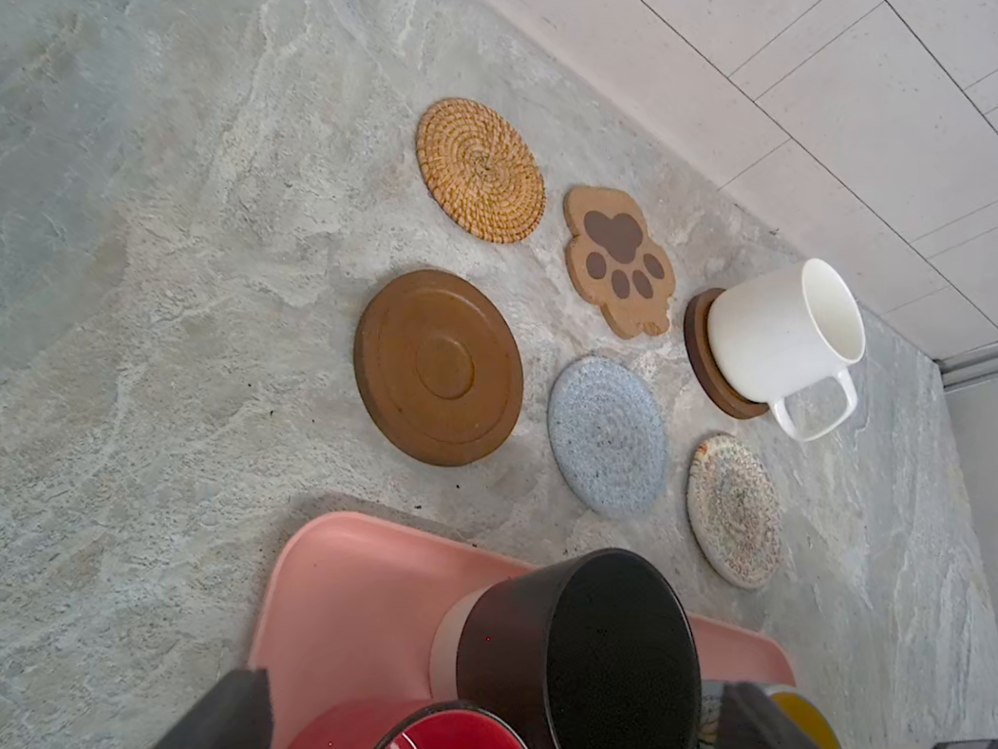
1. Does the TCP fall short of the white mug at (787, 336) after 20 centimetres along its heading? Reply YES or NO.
YES
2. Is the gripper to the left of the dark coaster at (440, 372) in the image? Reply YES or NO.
NO
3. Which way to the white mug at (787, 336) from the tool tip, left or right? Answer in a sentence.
To center on the white mug at (787, 336), the arm must translate right.
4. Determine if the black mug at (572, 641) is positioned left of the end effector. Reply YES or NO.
NO
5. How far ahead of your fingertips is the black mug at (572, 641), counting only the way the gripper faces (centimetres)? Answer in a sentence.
The fingertips would draw level with the black mug at (572, 641) after a forward move of 15.7 centimetres.
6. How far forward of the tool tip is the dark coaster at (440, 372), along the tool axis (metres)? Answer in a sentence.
Looking down the gripper's axis, the fingertips are behind the dark coaster at (440, 372) by 0.263 metres.
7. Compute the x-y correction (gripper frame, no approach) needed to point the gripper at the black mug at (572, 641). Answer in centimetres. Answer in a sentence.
The sideways and vertical offset from the gripper's axis to the black mug at (572, 641) is 4.1 centimetres right and 18.0 centimetres down.
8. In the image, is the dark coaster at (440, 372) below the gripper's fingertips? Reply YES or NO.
NO.
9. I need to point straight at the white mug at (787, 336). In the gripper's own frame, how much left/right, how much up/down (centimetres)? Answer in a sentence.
Aligning the claw with the white mug at (787, 336) in gripper coordinates takes 22.5 centimetres right and 12.7 centimetres down.
